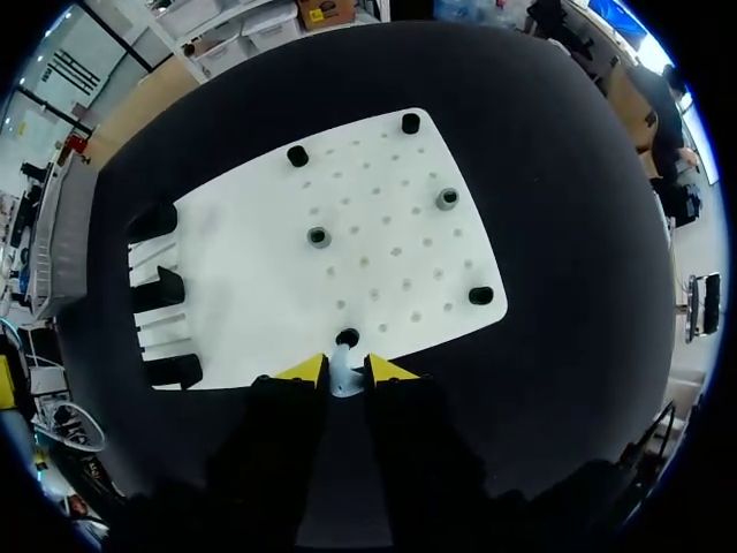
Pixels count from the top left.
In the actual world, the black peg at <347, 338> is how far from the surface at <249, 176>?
Roughly 0.13 m in a straight line.
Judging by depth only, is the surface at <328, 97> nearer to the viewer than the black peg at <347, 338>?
no
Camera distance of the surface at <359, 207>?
It's roughly 0.14 m from the lens.
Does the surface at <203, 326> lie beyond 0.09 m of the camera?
yes
